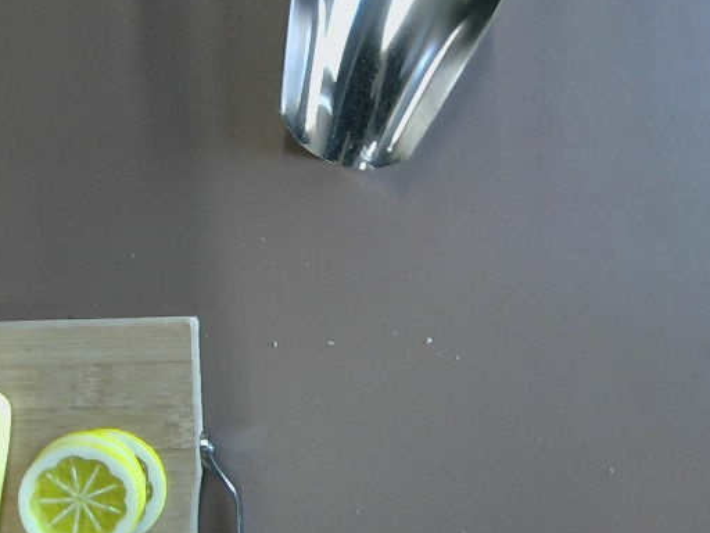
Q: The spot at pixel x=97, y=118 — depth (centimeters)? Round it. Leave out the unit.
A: 32
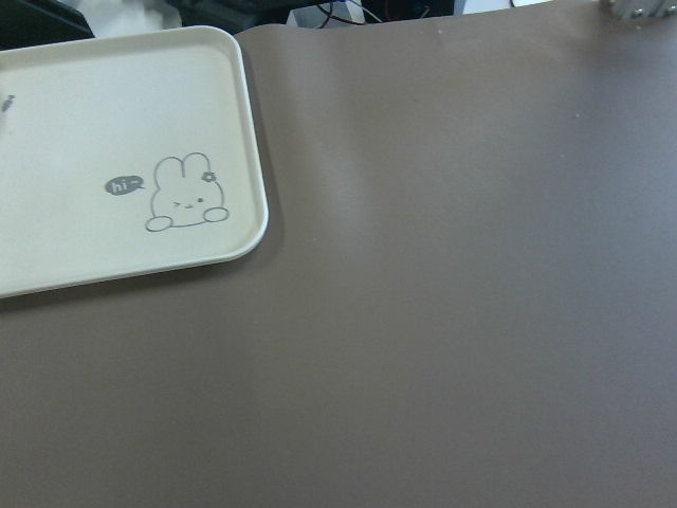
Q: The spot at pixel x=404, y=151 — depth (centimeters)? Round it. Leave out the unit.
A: 39
